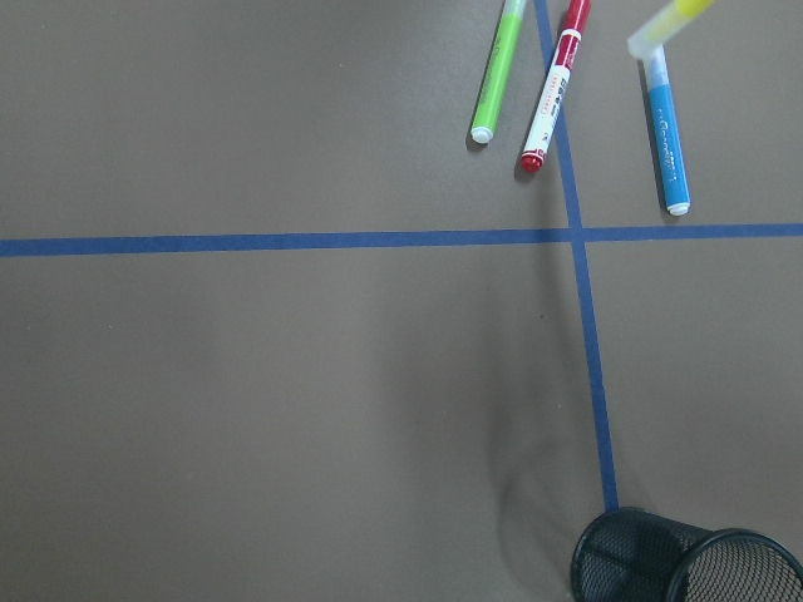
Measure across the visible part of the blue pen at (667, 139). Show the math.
True span ≈ 12.7 cm
Edge pixels: (653, 53), (680, 215)
Span in pixels = √((680 − 653)² + (215 − 53)²) = 164 px
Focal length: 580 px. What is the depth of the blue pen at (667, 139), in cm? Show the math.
Depth = focal length × true span ÷ span in pixels = 580 × 12.7 ÷ 164 = 44.9 cm
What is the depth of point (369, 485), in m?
0.351
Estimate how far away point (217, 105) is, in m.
0.374
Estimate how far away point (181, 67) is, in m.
0.373
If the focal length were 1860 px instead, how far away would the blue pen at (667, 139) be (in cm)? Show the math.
Depth = focal length × true span ÷ span in pixels = 1860 × 12.7 ÷ 164 = 144.0 cm
